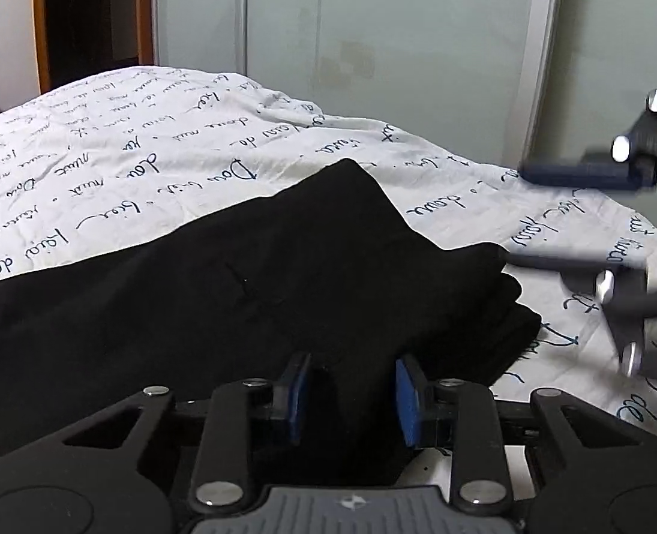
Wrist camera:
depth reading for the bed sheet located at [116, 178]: 35.9 cm
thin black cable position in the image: no thin black cable in view
